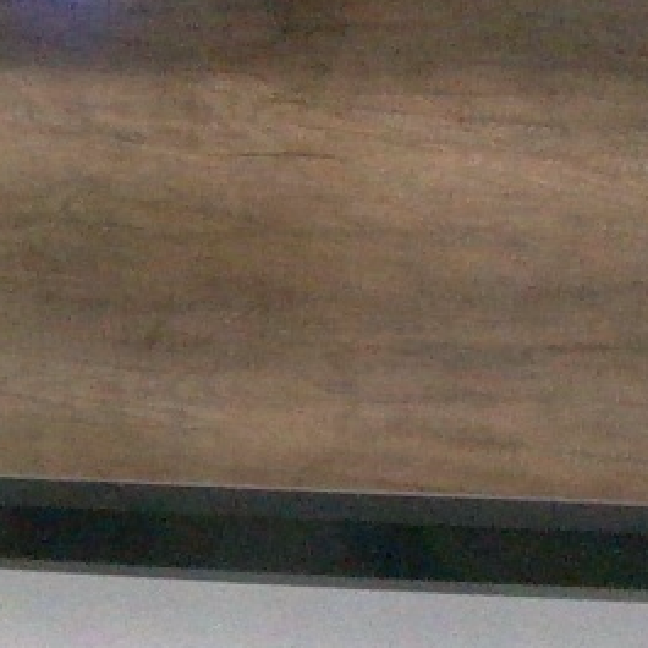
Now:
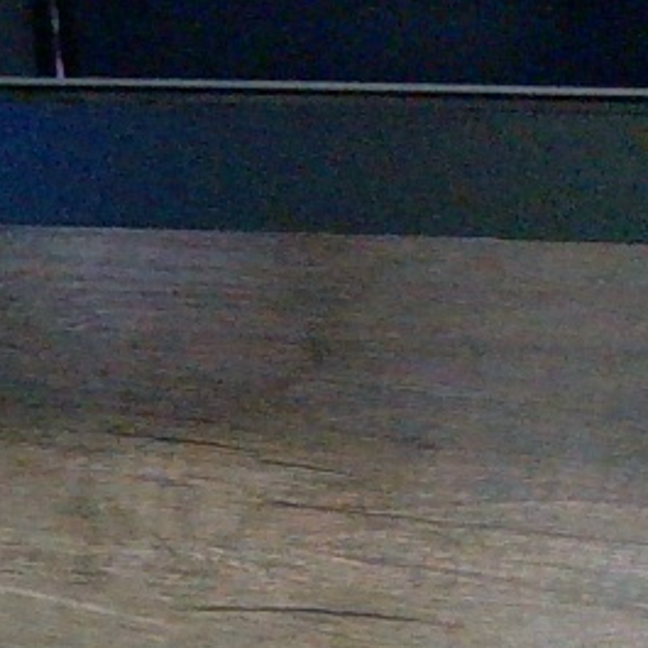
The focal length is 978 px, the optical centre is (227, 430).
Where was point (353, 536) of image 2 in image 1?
moved
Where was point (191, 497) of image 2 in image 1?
moved
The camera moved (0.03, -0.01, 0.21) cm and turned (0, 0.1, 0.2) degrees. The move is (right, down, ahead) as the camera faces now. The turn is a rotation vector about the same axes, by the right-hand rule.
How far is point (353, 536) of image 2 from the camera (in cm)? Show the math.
In image 1: it moved, so can't triangulate
Depth ≈ 24.8 cm
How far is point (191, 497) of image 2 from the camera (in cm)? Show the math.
In image 1: it moved, so can't triangulate
Depth ≈ 24.7 cm
